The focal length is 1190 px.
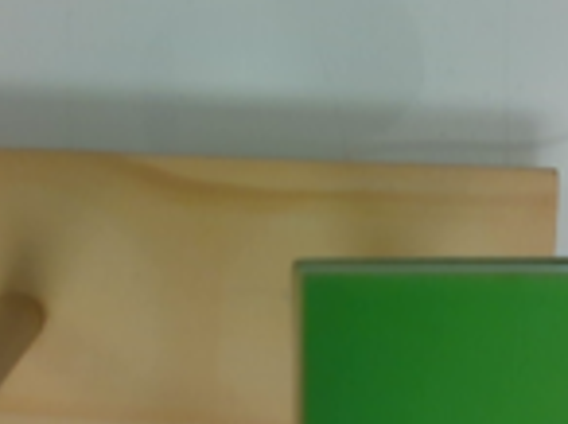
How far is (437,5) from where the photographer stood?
329 millimetres

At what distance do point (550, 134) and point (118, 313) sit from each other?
5.06 inches

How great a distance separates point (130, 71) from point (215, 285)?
6.4 centimetres

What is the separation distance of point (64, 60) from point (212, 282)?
73 millimetres

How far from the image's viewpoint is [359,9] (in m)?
0.33

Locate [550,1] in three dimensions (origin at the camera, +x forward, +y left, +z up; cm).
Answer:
(33.0, -7.3, 5.8)

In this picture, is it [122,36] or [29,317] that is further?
[122,36]

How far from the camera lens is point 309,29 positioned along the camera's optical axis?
32.7cm

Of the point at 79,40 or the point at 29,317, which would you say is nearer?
the point at 29,317

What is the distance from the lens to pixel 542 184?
0.31 m

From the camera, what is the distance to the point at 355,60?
1.076 feet

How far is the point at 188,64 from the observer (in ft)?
1.07

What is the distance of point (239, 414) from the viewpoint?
0.31m

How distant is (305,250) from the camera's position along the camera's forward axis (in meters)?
0.31

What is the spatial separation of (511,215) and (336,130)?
53mm

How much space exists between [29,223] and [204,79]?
62 mm

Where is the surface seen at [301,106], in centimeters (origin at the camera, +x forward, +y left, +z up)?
(32.8, -0.5, 2.9)

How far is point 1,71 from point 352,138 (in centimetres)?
9.7

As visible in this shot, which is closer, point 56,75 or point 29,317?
point 29,317

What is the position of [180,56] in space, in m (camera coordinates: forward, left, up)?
(0.325, 0.028, 0.043)

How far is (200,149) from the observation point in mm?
326
